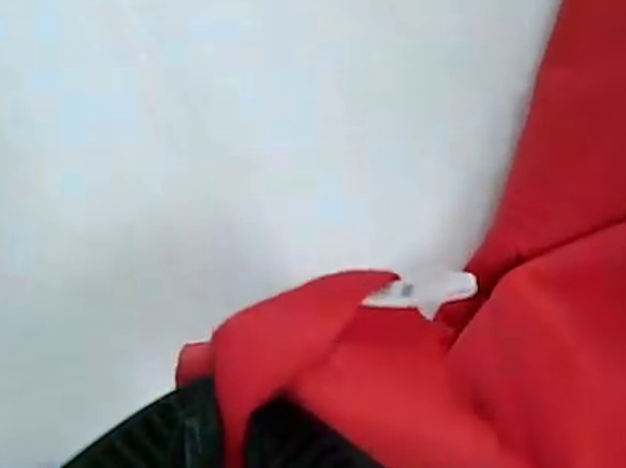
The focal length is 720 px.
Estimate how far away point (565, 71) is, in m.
0.19
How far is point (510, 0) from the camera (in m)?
0.19
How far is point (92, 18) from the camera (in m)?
0.23
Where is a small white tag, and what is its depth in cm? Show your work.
Location: (424, 295)
Endpoints: (378, 307), (477, 287)
Span in the image = √((477 - 378)² + (307 - 287)²) = 101 px
Real span ≈ 2.6 cm
Distance from the camera = focal length · real span / span in the image = 720 · 2.6 / 101 = 18.5 cm
